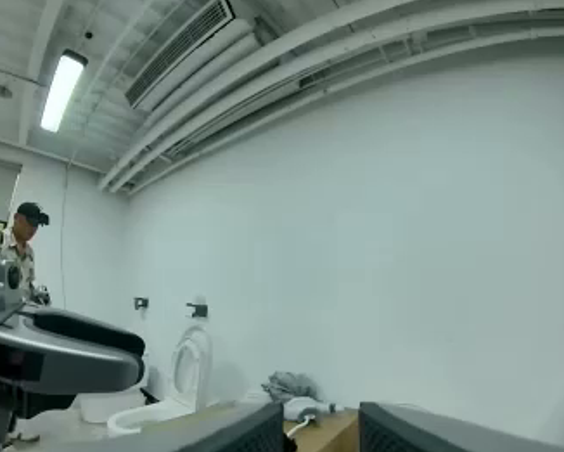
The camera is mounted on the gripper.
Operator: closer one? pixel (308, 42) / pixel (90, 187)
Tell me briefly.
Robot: Should be pixel (308, 42).
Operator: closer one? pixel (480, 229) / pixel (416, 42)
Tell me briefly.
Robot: Should be pixel (480, 229).
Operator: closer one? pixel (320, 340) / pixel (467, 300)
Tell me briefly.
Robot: Should be pixel (467, 300).
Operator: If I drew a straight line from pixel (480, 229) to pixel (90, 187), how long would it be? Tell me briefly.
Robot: Best guess: 4.30m.
